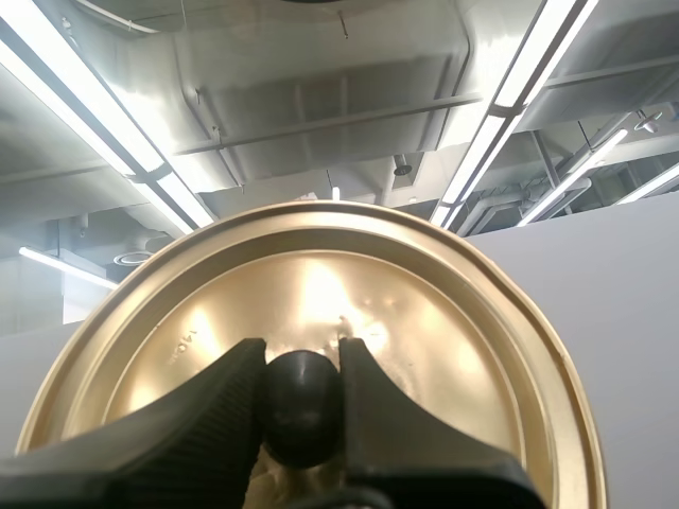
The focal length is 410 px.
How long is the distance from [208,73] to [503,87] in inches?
54.67

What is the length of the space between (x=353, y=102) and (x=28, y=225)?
229.0cm

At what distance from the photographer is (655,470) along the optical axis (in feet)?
0.997

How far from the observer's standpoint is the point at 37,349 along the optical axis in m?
0.414

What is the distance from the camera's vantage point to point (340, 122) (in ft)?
7.563

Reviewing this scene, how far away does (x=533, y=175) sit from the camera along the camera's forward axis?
4226 millimetres

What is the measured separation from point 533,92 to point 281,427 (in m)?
2.327

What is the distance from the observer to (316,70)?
1.883 metres

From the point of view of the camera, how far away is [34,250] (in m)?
2.813

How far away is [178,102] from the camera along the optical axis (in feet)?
6.214

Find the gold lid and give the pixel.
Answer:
(446, 351)

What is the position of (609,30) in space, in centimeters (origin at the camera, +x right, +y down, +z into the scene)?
(125.0, -106.6, 194.7)

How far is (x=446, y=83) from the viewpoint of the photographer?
213.9 cm

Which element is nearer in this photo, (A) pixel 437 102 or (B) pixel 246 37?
(B) pixel 246 37

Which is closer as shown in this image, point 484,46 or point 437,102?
point 484,46

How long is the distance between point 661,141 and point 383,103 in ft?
8.281

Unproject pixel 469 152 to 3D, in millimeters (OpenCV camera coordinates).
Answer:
(780, -647, 2630)

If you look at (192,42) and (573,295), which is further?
(192,42)
